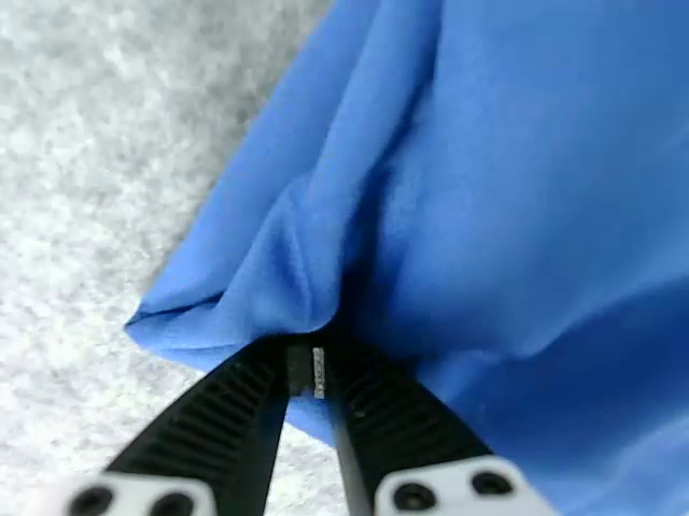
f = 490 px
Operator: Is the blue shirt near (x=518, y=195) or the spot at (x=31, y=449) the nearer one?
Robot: blue shirt near (x=518, y=195)
